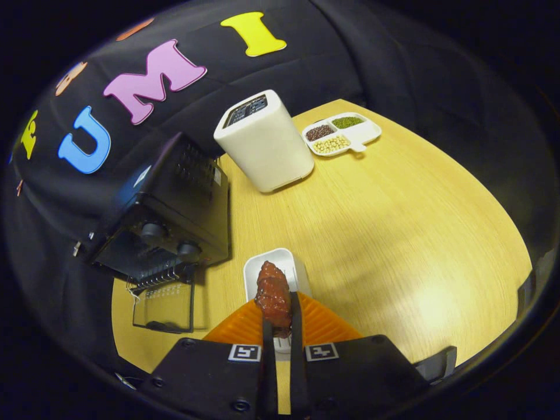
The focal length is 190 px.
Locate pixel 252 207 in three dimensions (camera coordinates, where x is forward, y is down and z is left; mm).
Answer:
(353, -6, 50)

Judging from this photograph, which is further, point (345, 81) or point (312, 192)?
point (345, 81)

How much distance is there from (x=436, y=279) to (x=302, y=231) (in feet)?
0.644

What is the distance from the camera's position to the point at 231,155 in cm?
28.2

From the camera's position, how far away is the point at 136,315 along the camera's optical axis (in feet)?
1.127

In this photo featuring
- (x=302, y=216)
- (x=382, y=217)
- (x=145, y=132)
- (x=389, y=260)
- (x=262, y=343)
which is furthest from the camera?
(x=145, y=132)

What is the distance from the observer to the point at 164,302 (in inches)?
12.37

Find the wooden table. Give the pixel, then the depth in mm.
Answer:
[414,233], 188 mm

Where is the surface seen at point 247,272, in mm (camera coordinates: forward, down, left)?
(231, 91, 42)

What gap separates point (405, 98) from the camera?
20.75 inches

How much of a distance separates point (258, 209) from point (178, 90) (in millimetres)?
588

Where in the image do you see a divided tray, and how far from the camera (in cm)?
[361,135], 30.9 cm

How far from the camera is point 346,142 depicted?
31.4cm

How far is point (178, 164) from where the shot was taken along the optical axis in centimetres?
27.3

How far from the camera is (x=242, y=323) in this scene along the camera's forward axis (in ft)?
0.297

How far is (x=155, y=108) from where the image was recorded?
48.1 cm

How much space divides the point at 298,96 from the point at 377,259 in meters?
0.702

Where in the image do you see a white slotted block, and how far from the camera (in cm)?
[265, 143], 26.5 cm

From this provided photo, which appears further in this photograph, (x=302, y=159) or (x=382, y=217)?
(x=302, y=159)

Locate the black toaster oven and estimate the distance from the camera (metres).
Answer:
[163,221], 0.210 metres

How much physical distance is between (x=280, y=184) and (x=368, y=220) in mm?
166

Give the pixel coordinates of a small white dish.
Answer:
(280, 262)
